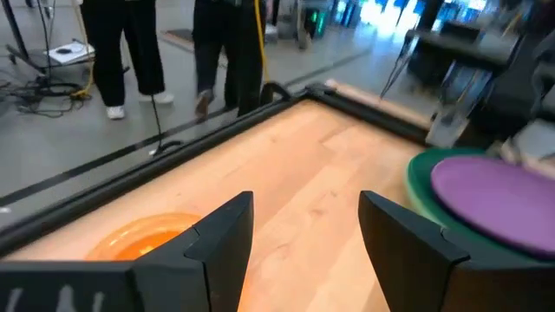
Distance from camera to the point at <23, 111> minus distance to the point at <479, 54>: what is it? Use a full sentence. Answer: The point at <23, 111> sits deeper in the scene than the point at <479, 54>, by 1.11 m.
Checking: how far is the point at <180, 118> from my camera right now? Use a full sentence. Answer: The point at <180, 118> lies at roughly 2.14 m from the camera.
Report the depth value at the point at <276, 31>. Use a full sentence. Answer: The distance between the lens and the point at <276, 31> is 4.29 m.
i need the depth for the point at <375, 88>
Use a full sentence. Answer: The distance between the lens and the point at <375, 88> is 3.18 m.
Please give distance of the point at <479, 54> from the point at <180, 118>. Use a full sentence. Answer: The point at <479, 54> and the point at <180, 118> sit about 1.89 m from each other.
